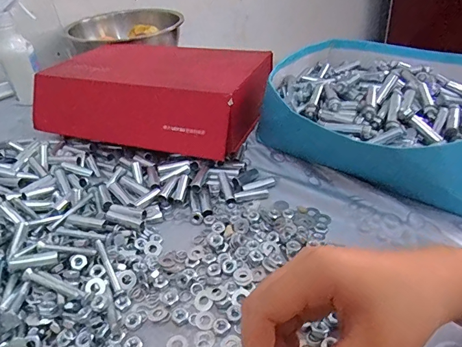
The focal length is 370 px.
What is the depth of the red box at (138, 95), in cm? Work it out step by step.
Edge pixels: (33, 93), (262, 105)
True size: about 33.7 cm
Size in the image = sqrt((262 - 33)^2 + (105 - 93)^2) = 229 px
Distance from the camera = focal length * true size / size in the image = 370 * 33.7 / 229 = 54.4 cm
